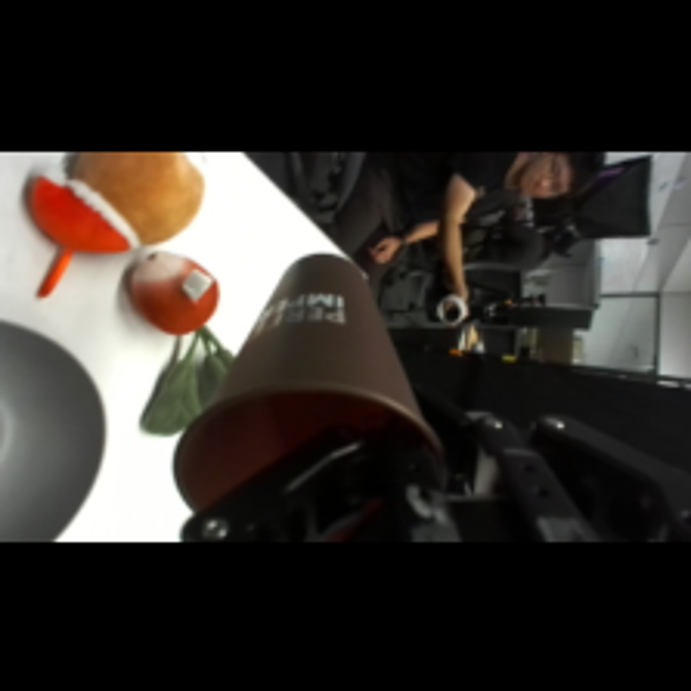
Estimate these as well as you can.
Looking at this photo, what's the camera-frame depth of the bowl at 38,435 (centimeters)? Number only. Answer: 29.2
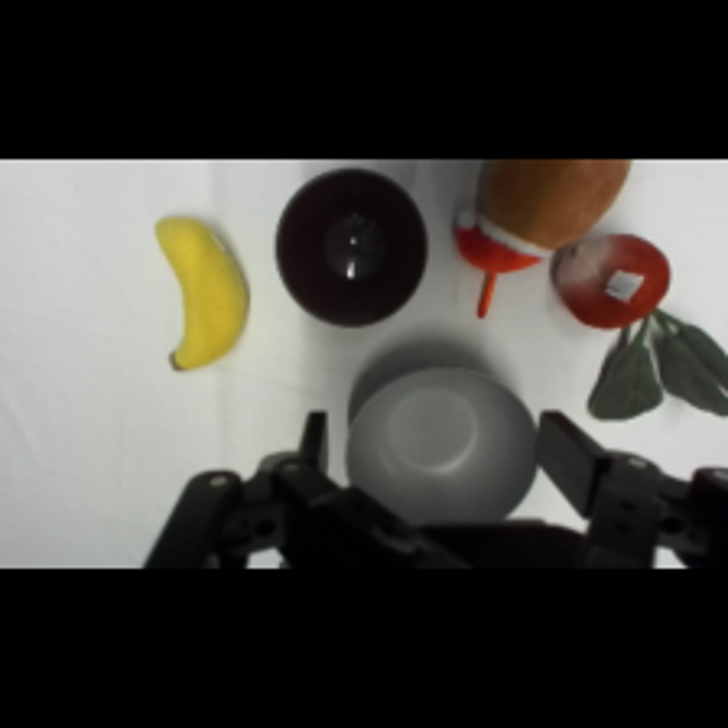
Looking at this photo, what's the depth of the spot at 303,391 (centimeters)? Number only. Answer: 41.1
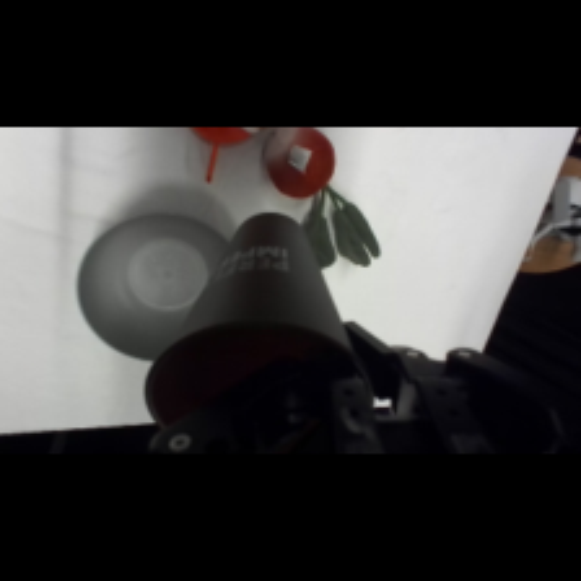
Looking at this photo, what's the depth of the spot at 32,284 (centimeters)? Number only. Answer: 35.7
